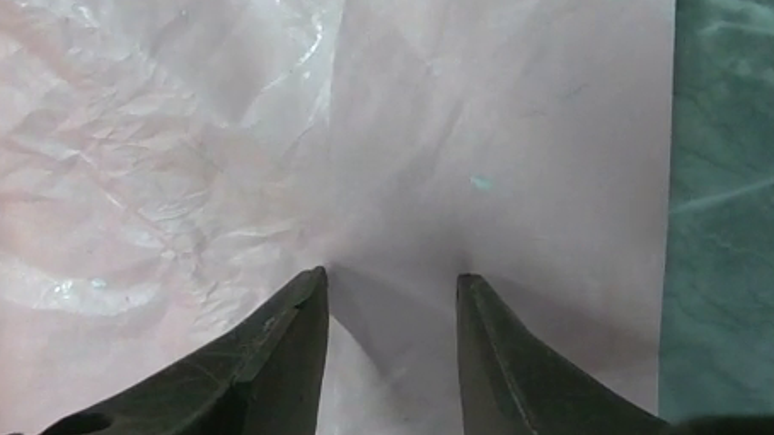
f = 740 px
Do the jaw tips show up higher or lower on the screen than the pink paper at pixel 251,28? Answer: Lower.
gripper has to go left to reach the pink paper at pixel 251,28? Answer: Yes.
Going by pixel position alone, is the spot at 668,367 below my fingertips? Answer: Yes.
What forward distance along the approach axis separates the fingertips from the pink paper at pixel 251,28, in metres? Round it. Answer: Approx. 0.03m.
